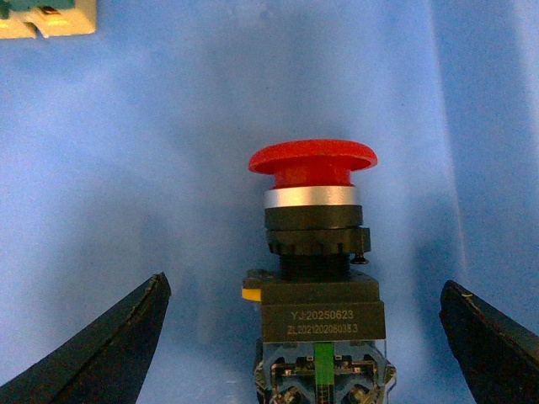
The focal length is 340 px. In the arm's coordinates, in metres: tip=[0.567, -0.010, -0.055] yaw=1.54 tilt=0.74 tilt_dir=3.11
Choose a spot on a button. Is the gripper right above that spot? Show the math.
Button: at (314, 243)
Spot straight below the gripper: (298, 277)
Offset right in the picture ~ 0.003 m
Offset up in the picture ~ 0.008 m
Picture right, in the arm's axes = (cos(yaw), sin(yaw)) = (cos(1.54), sin(1.54)) = (0.031, 1.000)
Picture up, in the arm's axes = (-sin(yaw), cos(yaw)) = (-1.000, 0.031)
Move = offset right * picture right + offset up * picture up = 0.003 * (0.031, 1.000) + 0.008 * (-1.000, 0.031) = (-0.008, 0.003) m
Goal = tip + move = (0.567, -0.010) + (-0.008, 0.003) = (0.559, -0.007) m
Length of the move = sqrt((-0.008)**2 + 0.003**2) = 0.009 m
Lined up (within 0.02 m)? 0.009 < 0.02, so yes
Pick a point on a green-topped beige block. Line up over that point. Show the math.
Green-topped beige block: at (47, 17)
Spot straight below the gripper: (298, 277)
Offset right in the picture ~ -0.088 m
Offset up in the picture ~ 0.087 m
Picture right, in the arm's axes = (cos(yaw), sin(yaw)) = (cos(1.54), sin(1.54)) = (0.031, 1.000)
Picture up, in the arm's axes = (-sin(yaw), cos(yaw)) = (-1.000, 0.031)
Move = offset right * picture right + offset up * picture up = -0.088 * (0.031, 1.000) + 0.087 * (-1.000, 0.031) = (-0.090, -0.085) m
Goal = tip + move = (0.567, -0.010) + (-0.090, -0.085) = (0.477, -0.095) m
Length of the move = sqrt((-0.090)**2 + (-0.085)**2) = 0.124 m
Already lined up (within 0.02 m)? 0.124 >= 0.02, so no
